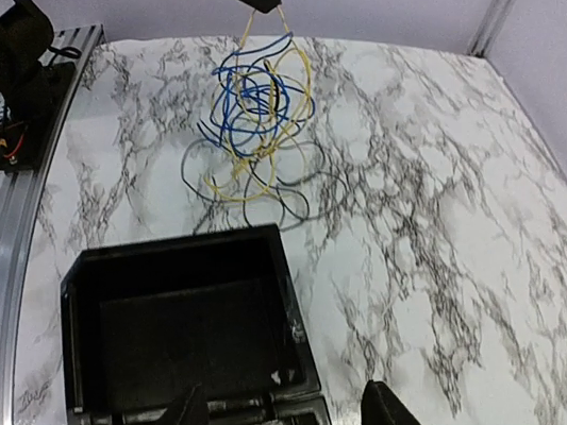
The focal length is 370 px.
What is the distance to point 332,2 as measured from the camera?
557 millimetres

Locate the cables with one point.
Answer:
[254,103]

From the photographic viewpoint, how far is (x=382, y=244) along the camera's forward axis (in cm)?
35.1

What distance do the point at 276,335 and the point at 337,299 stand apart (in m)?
0.071

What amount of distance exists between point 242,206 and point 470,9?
60.3cm

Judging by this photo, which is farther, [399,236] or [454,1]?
[454,1]

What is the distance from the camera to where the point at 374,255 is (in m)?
0.343

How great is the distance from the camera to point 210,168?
0.376 metres

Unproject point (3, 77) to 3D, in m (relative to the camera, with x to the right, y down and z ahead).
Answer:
(-0.303, -0.148, 0.298)

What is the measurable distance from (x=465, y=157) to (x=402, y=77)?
165 millimetres

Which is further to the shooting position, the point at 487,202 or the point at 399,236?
the point at 487,202

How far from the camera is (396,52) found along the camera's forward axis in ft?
1.805

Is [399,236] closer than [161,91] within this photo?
Yes

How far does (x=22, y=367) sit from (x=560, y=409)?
521 mm

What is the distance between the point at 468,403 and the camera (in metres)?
0.271

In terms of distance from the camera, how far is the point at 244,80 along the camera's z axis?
45.6 cm

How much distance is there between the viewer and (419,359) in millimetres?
292

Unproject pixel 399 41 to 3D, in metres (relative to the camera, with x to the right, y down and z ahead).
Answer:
(0.225, -0.332, 0.637)
